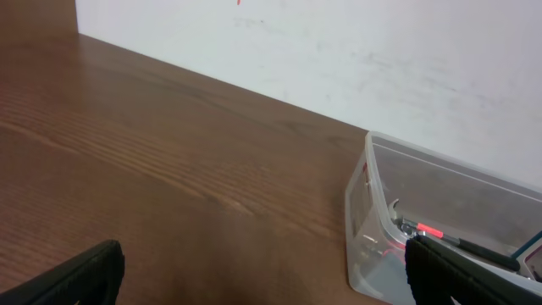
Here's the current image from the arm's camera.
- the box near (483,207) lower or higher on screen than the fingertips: higher
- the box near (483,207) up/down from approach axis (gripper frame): 7 in down
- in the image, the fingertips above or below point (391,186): below
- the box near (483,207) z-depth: 16 in
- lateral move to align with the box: 12 in to the right
